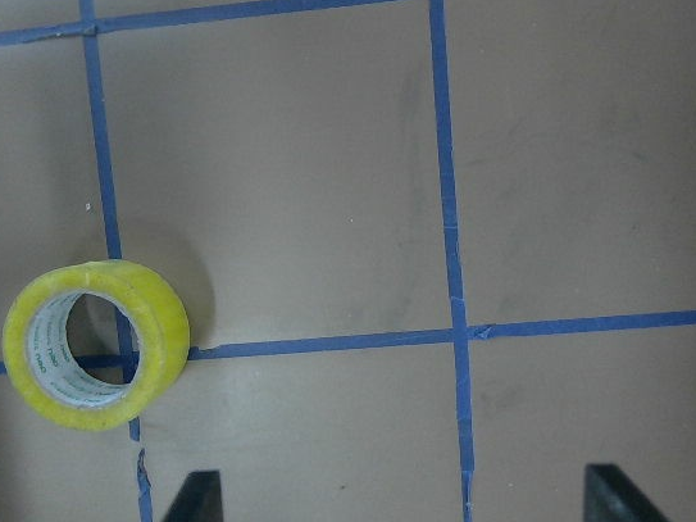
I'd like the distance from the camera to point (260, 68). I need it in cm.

41.2 cm

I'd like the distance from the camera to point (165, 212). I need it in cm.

42.8 cm

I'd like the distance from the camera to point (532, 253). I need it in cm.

41.3 cm

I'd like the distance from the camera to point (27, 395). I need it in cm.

40.0 cm

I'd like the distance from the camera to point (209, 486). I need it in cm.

13.5 cm

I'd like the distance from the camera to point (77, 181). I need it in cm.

43.0 cm

